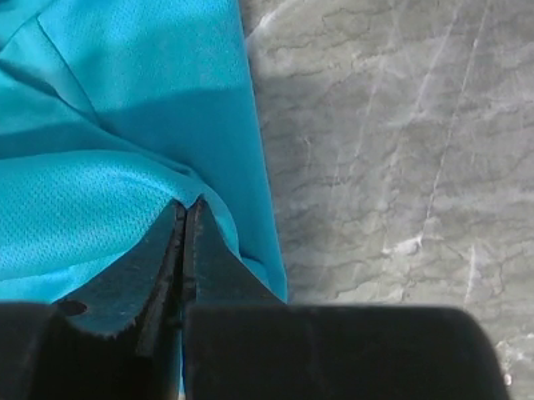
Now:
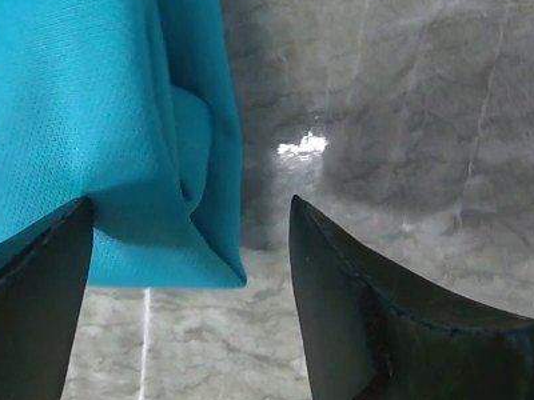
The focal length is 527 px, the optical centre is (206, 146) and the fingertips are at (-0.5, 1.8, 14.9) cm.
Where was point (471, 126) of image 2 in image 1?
[430, 187]
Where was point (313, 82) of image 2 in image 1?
[327, 157]
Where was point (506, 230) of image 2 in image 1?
[449, 250]
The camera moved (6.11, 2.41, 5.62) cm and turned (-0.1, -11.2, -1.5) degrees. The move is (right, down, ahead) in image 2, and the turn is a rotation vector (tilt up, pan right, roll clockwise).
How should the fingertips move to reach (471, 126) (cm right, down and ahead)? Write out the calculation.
Same point in image 1: (430, 187)
Lens distortion: small
Corrected for the turn = (430, 187) rotated by (0.1, 11.2, 1.5) degrees = (563, 199)
Parallax in x = 563 - 471 = 92 px
Pixels from centre = 563 - 206 = 357 px
Depth = (focal length * move right - pixels from centre * move ahead) / parallax = (527 * 6.11 - 357 * 5.62) / 92 = (3219.97 - 2006.34) / 92 = 1213.63 / 92 = 13.2 cm
Right of the camera = (x - centre x) * depth / focal length = (471 - 206) * 13.2 / 527 = 6.6 cm
Down from the camera = (y - centre y) * depth / focal length = (126 - 146) * 13.2 / 527 = -0.5 cm
From the fingertips = (right, down, depth) - fingertips = (6.6, -0.5, 13.2) - (-0.5, 1.8, 14.9) = (7.1, -2.3, -1.7) cm
Would closing now pinch that exact spot? no
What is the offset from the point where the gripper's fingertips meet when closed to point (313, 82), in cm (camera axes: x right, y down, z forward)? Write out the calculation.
Same point in image 1: (327, 157)
Lens distortion: small
Corrected for the turn = (327, 157) rotated by (0.1, 11.2, 1.5) degrees = (442, 162)
Parallax in x = 442 - 313 = 129 px
Pixels from centre = 442 - 206 = 236 px
Depth = (focal length * move right - pixels from centre * move ahead) / parallax = (527 * 6.11 - 236 * 5.62) / 129 = (3219.97 - 1326.32) / 129 = 1893.65 / 129 = 14.7 cm
Right of the camera = (x - centre x) * depth / focal length = (313 - 206) * 14.7 / 527 = 3.0 cm
Down from the camera = (y - centre y) * depth / focal length = (82 - 146) * 14.7 / 527 = -1.8 cm
From the fingertips = (right, down, depth) - fingertips = (3.0, -1.8, 14.7) - (-0.5, 1.8, 14.9) = (3.5, -3.6, -0.2) cm
Would closing now pinch that exact spot? no
